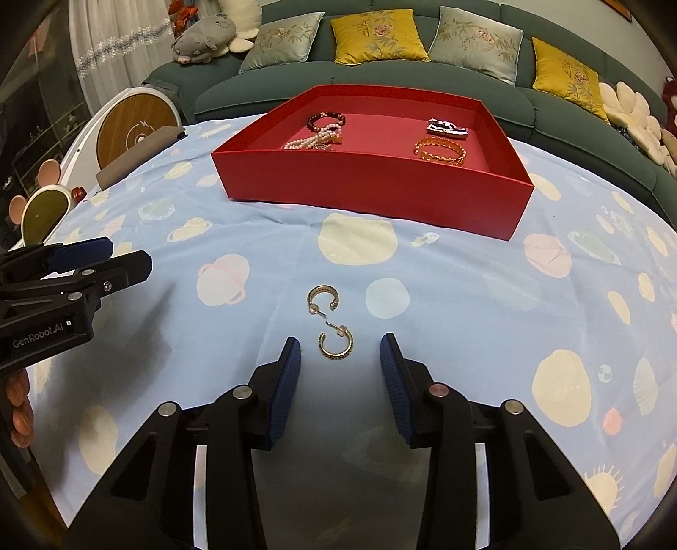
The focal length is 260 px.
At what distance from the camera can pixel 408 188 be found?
0.511ft

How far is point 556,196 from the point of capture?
193mm

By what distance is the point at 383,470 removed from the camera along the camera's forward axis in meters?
0.087

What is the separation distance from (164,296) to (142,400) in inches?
3.00

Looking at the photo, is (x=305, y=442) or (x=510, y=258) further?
(x=510, y=258)

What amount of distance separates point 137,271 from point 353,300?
0.416ft

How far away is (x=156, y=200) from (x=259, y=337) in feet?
0.780

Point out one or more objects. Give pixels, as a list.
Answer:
- gold hoop earring [335, 345]

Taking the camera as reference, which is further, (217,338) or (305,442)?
(217,338)

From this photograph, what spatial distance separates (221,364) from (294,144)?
23.6 centimetres

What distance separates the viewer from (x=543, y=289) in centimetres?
13.2

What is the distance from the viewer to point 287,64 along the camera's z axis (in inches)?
35.34

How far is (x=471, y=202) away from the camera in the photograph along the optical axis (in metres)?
0.147

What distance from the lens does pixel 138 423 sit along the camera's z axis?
3.88 inches

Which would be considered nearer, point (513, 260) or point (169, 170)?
point (513, 260)

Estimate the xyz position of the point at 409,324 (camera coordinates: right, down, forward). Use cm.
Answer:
(3.7, 2.6, 13.0)

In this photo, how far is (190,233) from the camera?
7.68 inches

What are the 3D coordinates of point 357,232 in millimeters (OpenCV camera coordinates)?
(13, -28, 173)
